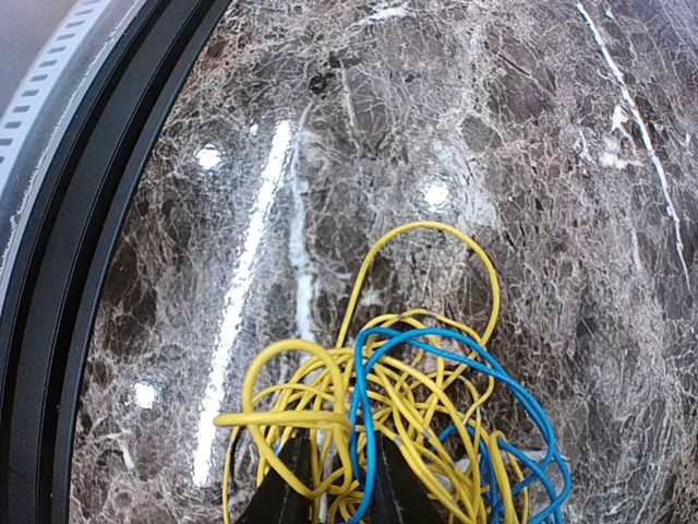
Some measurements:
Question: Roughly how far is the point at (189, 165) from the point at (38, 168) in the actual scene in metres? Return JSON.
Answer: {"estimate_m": 0.085}

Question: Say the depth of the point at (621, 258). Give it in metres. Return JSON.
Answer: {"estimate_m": 0.121}

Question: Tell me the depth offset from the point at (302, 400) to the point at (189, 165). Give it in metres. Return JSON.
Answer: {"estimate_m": 0.025}

